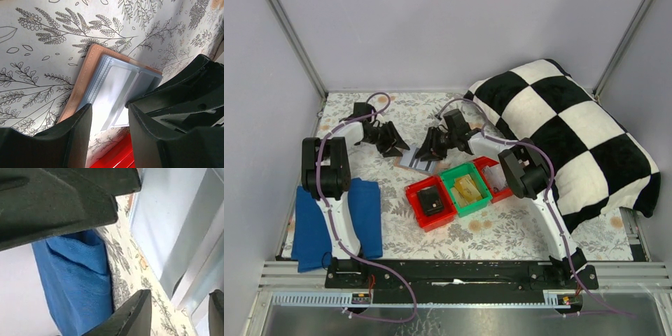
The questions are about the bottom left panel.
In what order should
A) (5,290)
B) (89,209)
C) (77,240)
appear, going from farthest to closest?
(5,290), (77,240), (89,209)

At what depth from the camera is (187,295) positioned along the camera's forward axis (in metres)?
0.17

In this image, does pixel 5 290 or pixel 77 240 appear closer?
pixel 77 240

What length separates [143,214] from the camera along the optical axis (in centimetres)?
19.3

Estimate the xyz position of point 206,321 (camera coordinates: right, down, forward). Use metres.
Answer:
(0.045, 0.033, 0.160)

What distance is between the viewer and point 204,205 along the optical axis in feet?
0.44

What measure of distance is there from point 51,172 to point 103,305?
0.21m

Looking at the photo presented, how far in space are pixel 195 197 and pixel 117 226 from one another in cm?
13.3

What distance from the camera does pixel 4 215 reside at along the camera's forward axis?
0.15m

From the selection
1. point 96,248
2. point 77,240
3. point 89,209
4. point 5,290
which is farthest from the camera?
point 5,290

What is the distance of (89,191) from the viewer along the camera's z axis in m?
0.14

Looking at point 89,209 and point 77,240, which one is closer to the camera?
point 89,209

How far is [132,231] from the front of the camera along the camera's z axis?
216mm

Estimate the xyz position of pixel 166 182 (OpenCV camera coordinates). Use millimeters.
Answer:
(25, -32, 158)

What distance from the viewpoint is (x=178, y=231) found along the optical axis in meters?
0.16

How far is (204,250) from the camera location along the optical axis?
0.14 metres

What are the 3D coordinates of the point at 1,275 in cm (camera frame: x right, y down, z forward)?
(-20.0, 4.4, 70.1)

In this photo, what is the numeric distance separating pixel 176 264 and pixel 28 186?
0.07 meters

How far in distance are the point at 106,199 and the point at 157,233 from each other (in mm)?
51

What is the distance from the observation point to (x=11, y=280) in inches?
28.26

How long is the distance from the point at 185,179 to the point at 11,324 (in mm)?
716
